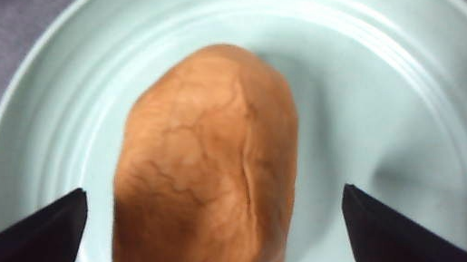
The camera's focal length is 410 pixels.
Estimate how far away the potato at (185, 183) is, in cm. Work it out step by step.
Real span: about 5.4 cm
Edges: (114, 181), (293, 186)
Span in the image = sqrt((293 - 114)^2 + (186 - 181)^2) = 179 px
Distance from the camera = focal length * real span / span in the image = 410 * 5.4 / 179 = 12.4 cm
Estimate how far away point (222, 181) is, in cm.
11.1
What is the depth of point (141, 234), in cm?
11.3
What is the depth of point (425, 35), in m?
0.141
